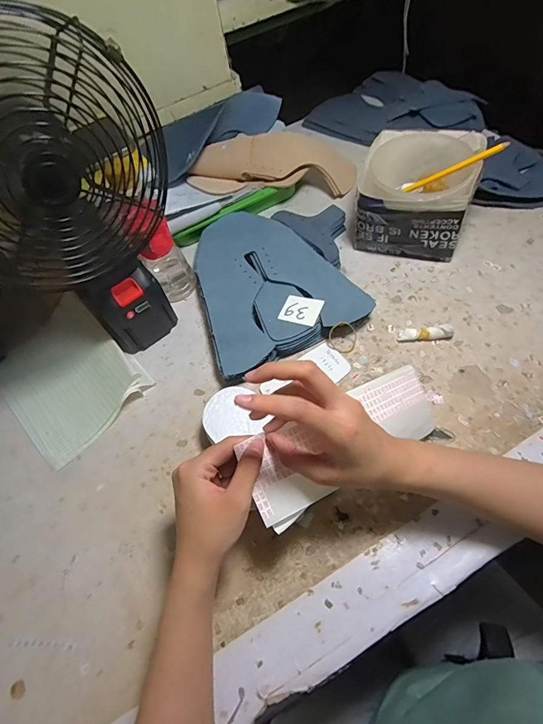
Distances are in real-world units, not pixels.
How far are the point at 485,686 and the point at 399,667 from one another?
0.248 meters

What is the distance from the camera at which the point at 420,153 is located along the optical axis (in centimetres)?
53.9

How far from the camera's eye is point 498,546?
350mm

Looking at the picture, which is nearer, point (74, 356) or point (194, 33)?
point (74, 356)

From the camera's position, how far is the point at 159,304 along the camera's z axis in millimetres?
485

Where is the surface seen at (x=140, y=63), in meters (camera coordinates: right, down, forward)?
(-0.199, -0.452, 0.596)

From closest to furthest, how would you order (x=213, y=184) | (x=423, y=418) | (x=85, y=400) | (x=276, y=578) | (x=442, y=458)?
(x=442, y=458) < (x=276, y=578) < (x=423, y=418) < (x=85, y=400) < (x=213, y=184)

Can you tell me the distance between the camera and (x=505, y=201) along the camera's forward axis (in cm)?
55.2

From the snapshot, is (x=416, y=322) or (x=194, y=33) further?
(x=194, y=33)

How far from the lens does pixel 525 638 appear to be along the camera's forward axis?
46.7 cm

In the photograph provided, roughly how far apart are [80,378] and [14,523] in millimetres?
174

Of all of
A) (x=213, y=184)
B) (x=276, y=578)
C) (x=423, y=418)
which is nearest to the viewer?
(x=276, y=578)

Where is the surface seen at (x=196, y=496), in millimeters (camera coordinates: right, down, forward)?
(-57, 102, 299)

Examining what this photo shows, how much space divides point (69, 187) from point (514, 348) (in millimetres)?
481

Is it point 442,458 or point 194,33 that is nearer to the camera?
point 442,458

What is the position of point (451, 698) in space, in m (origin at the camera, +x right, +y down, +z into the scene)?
(0.138, 0.258, 0.302)

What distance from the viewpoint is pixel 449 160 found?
519 millimetres

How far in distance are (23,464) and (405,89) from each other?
32.98 inches

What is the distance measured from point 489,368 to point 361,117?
1.697ft

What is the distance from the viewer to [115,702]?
1.094 feet

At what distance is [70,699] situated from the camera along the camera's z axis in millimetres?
336

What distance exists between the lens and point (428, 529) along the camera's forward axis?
1.204 ft

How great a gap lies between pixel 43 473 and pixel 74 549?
0.098 metres
